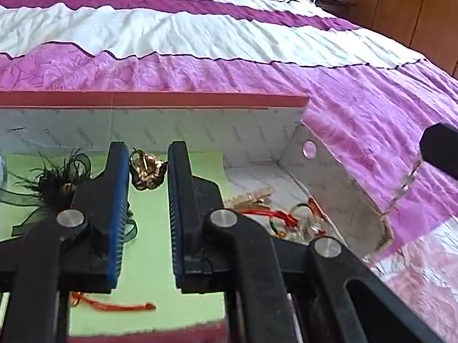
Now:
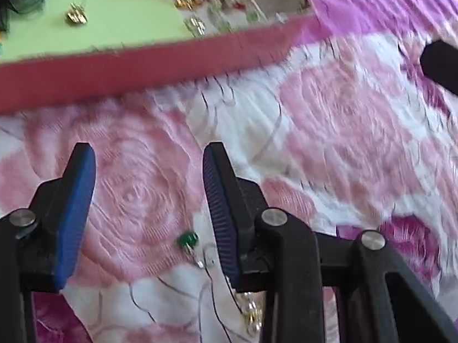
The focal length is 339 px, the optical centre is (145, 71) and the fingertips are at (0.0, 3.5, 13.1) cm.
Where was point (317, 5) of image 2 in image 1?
[390, 214]
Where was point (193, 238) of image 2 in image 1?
out of view
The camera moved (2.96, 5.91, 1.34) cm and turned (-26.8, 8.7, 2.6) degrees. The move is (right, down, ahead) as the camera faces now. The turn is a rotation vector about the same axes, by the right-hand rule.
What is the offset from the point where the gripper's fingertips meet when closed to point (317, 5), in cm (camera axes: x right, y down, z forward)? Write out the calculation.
Match in image 1: (390, 214)
Lens distortion: too large to triangulate
Estimated depth ≈ 28.4 cm
Right of the camera ≈ 16.1 cm
Down from the camera ≈ -6.2 cm
Offset = (right, down, depth) - fingertips = (16.1, -6.2, 28.4) - (0.0, 3.5, 13.1) = (16.1, -9.7, 15.3) cm
Between the fingers? no
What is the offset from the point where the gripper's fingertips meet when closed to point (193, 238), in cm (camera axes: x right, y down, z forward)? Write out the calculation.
Match in image 1: out of view, so can't triangulate
Estimated depth ≈ 15.0 cm
Right of the camera ≈ 2.3 cm
Down from the camera ≈ 8.2 cm
Offset = (right, down, depth) - fingertips = (2.3, 8.2, 15.0) - (0.0, 3.5, 13.1) = (2.3, 4.7, 1.9) cm
Between the fingers? no
